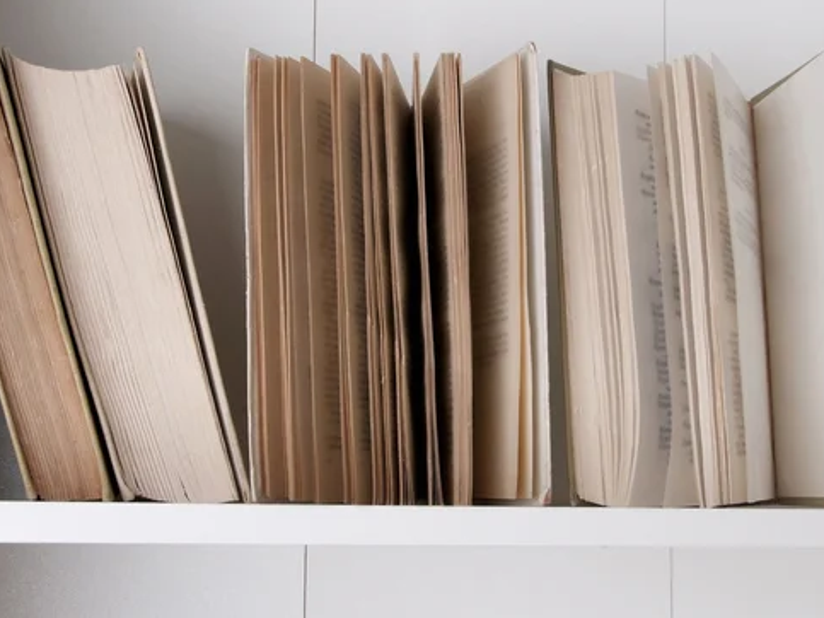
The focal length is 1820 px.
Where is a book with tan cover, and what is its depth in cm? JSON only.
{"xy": [9, 274], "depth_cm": 83.0}
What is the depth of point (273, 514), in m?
0.768
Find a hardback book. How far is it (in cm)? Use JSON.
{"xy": [720, 287], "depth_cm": 81.9}
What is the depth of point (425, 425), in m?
0.828
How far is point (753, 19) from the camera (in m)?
0.991
